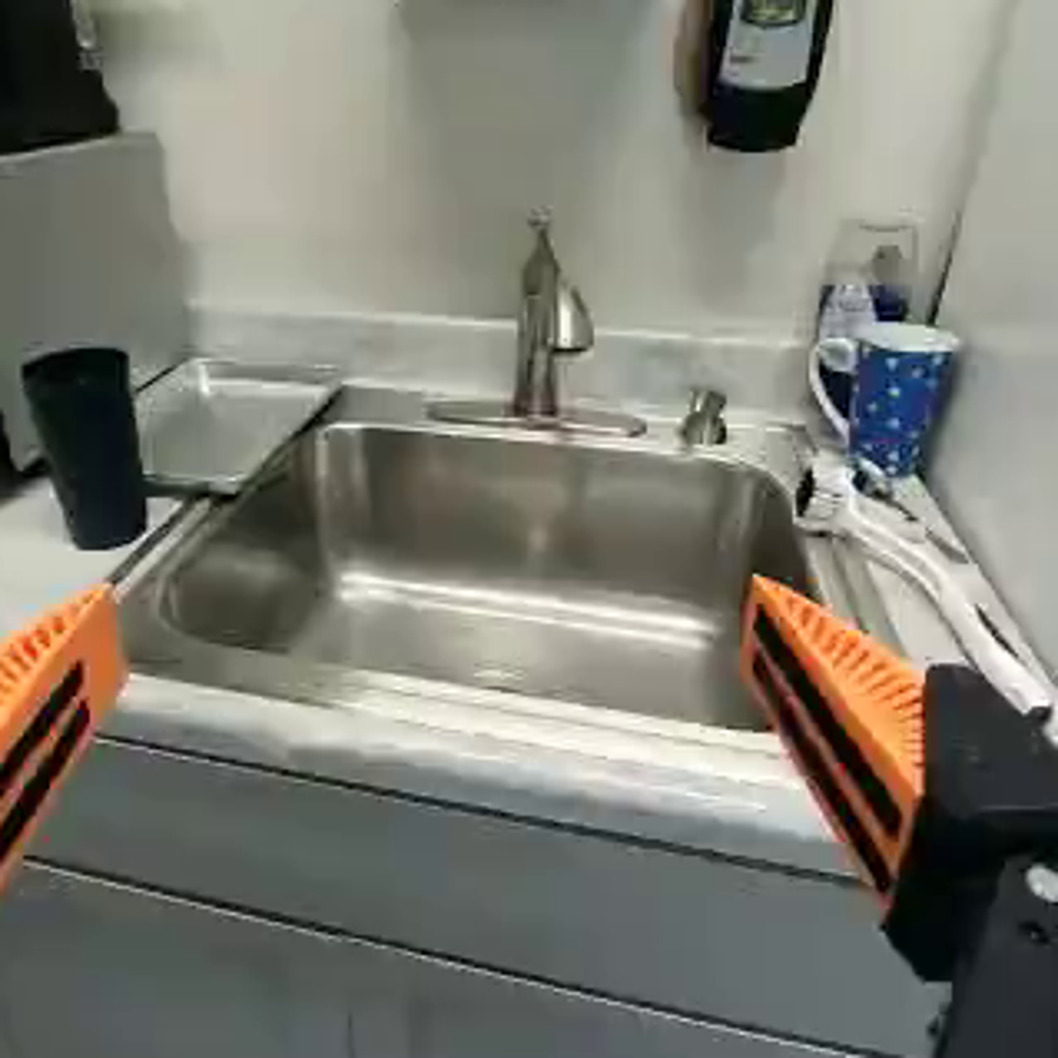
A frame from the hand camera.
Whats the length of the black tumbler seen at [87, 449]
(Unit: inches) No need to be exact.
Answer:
7 inches
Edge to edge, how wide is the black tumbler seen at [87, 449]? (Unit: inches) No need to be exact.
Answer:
3 inches
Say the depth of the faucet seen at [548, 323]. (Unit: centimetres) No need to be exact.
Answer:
88 centimetres
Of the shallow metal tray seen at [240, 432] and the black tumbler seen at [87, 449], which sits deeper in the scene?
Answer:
the shallow metal tray
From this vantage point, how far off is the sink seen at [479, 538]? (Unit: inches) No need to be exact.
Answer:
38 inches
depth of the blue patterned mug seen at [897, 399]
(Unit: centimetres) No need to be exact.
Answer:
77 centimetres
